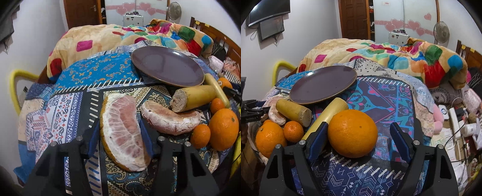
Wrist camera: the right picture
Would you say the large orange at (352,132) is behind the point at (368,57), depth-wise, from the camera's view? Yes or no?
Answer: no
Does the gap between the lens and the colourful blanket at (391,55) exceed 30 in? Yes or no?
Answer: no
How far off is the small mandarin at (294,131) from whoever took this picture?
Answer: roughly 0.112 m
